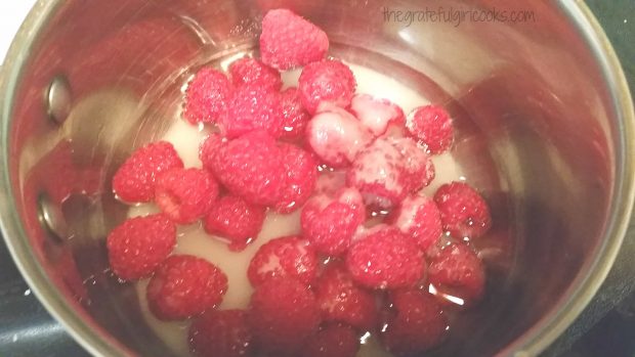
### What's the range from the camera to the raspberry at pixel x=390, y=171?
That's 28.3cm.

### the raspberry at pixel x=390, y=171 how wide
Something like 1.9cm.

